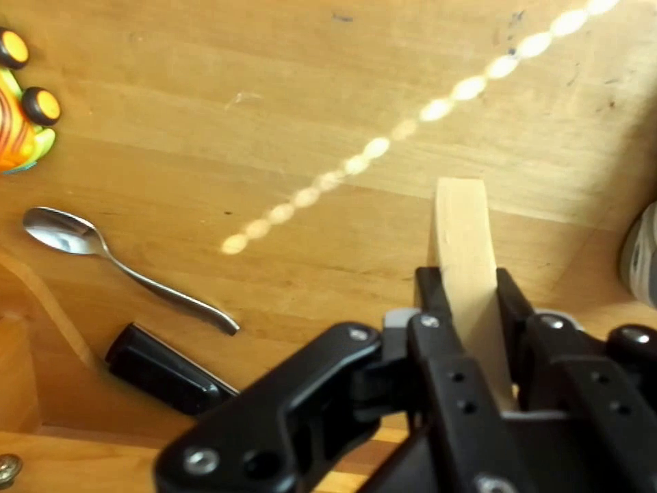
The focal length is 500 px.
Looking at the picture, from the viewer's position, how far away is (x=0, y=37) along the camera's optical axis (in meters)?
0.379

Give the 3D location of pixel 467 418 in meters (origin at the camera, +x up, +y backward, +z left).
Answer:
(-0.029, -0.085, -0.024)

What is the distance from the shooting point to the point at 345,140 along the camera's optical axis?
41.0cm

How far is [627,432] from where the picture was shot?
0.078m

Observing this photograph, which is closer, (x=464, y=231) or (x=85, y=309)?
(x=464, y=231)

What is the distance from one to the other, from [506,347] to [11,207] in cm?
46.1

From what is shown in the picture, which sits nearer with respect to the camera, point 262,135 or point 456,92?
point 456,92

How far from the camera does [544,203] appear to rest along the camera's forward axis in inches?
16.58

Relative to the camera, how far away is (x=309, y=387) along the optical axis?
0.332 ft

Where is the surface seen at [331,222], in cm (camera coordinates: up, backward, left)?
(2.1, -44.5, -0.3)

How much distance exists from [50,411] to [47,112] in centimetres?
32.5

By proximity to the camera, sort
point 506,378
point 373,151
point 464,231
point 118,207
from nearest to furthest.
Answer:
point 506,378 → point 464,231 → point 373,151 → point 118,207

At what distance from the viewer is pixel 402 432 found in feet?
1.807

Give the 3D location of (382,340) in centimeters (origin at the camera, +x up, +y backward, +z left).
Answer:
(-2.3, -12.0, -1.3)

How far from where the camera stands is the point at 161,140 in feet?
1.387

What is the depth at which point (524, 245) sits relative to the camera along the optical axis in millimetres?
441

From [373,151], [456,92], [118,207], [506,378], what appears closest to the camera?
[506,378]

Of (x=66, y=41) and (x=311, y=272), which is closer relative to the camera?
(x=66, y=41)

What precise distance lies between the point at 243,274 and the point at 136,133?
15.1 centimetres

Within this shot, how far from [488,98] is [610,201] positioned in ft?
0.472

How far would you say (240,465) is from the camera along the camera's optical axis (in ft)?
0.275

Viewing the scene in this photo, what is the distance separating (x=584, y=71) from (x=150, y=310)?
1.429ft

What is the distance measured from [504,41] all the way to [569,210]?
0.155 metres
